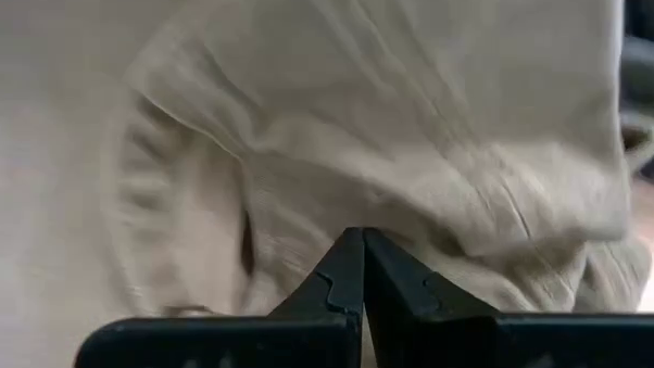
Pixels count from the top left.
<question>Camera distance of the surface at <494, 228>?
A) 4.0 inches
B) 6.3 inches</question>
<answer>A</answer>
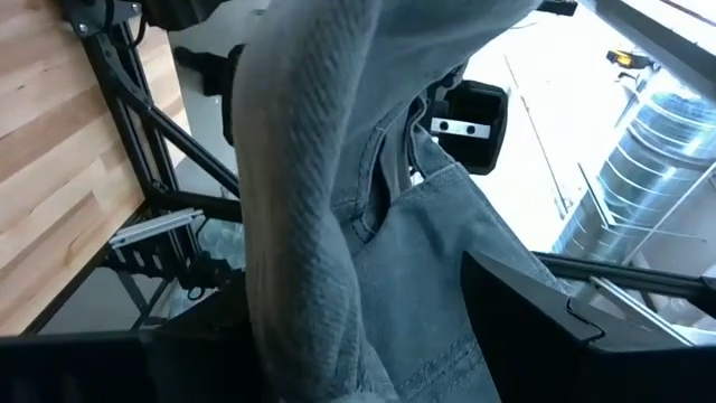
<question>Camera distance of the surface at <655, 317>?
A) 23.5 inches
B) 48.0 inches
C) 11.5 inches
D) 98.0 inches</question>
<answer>A</answer>
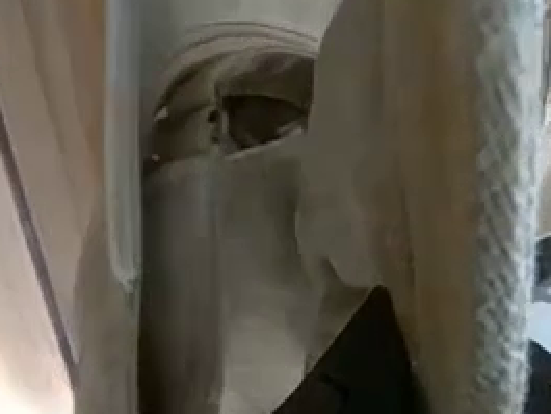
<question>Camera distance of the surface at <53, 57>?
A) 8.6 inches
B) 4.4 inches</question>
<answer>A</answer>
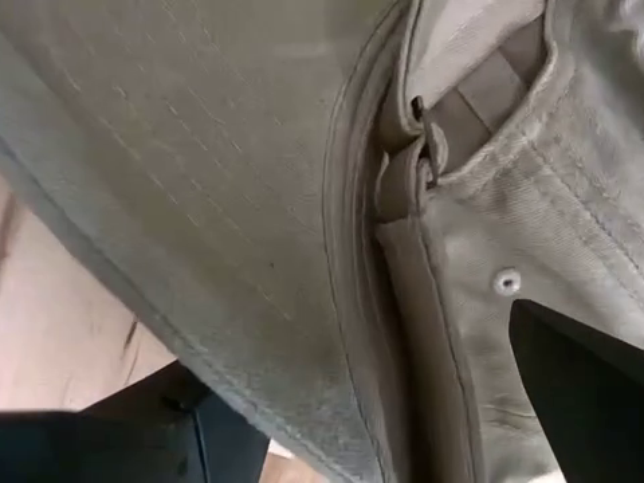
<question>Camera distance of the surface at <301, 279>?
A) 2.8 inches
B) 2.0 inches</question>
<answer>A</answer>
